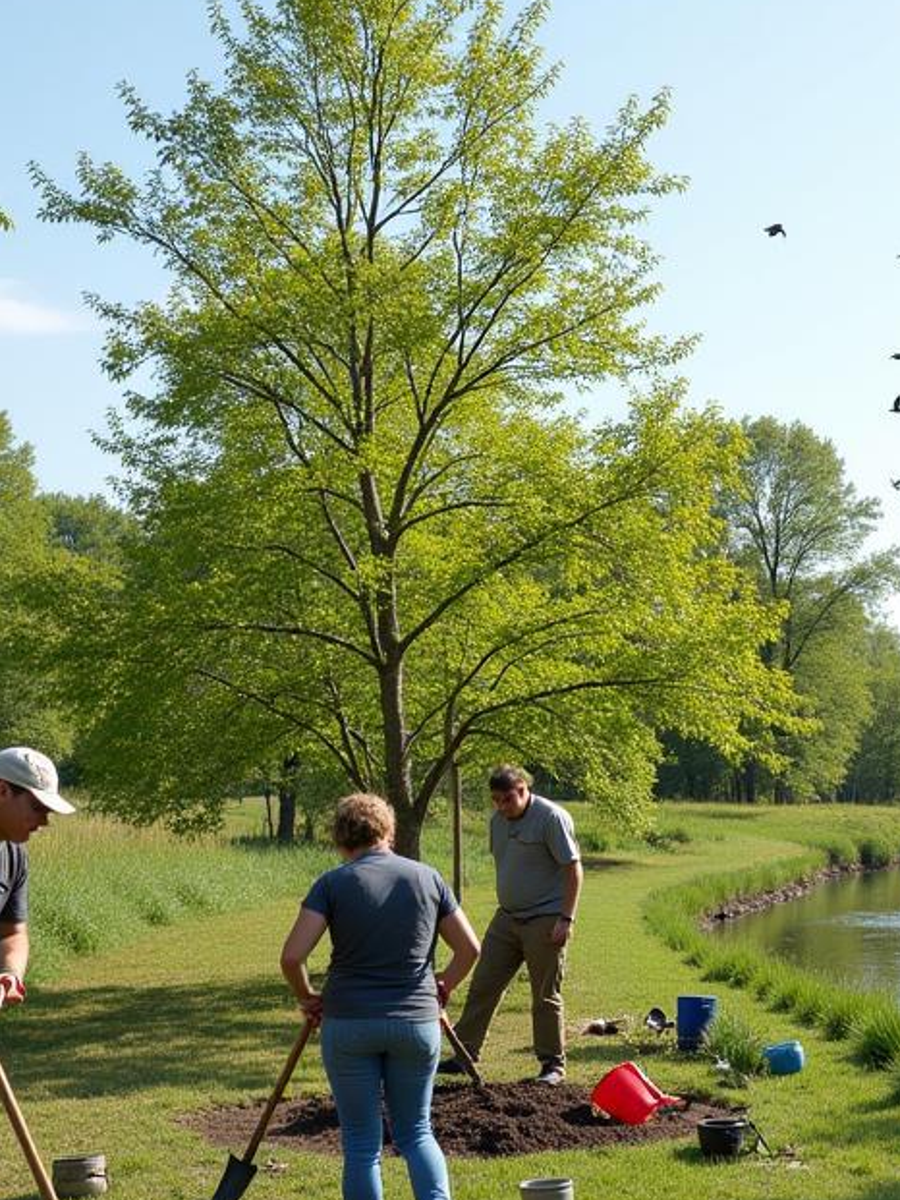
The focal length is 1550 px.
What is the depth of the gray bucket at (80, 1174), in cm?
845.3
